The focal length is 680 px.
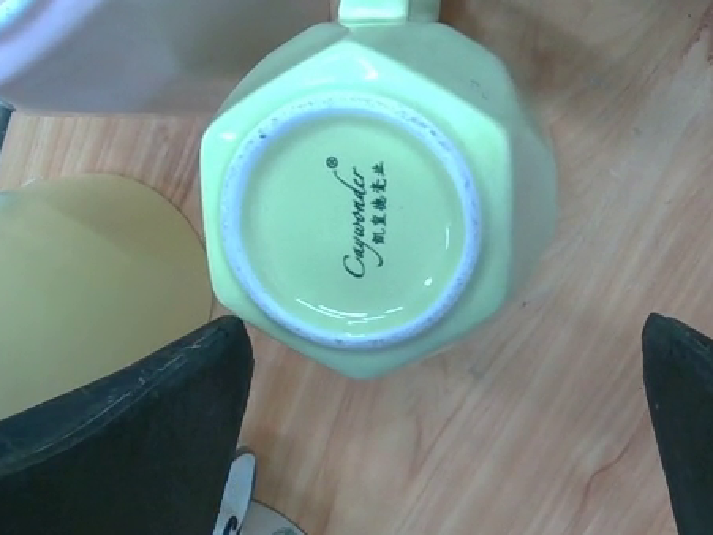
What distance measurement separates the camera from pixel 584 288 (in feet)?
0.741

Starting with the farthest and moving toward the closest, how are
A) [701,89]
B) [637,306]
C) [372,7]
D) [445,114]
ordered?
[637,306]
[701,89]
[372,7]
[445,114]

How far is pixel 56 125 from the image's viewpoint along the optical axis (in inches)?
9.98

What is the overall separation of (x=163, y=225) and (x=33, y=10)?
0.385 ft

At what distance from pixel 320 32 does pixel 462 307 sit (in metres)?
0.058

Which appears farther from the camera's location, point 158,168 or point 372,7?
point 158,168

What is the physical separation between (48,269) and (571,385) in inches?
6.66

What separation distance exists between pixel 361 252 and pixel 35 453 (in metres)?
0.056

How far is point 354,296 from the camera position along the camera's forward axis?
0.120 metres

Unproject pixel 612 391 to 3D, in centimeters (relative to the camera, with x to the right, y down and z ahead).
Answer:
(9.2, 4.4, 23.3)

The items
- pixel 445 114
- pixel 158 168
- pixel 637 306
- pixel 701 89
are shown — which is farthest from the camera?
pixel 158 168

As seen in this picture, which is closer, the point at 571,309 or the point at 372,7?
the point at 372,7

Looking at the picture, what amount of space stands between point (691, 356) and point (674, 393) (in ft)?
0.038

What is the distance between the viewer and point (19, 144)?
0.259m

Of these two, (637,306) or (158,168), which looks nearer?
(637,306)

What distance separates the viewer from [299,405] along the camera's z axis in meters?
0.262

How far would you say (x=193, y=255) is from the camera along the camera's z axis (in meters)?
0.247

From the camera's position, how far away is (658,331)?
0.137 m

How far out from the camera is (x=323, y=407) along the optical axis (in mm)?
260

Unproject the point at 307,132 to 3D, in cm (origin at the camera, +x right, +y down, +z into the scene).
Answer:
(-0.8, -2.2, 11.3)

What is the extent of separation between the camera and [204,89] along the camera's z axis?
174mm

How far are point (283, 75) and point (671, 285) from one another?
163 millimetres

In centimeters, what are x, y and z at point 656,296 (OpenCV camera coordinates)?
(10.3, 1.0, 22.1)
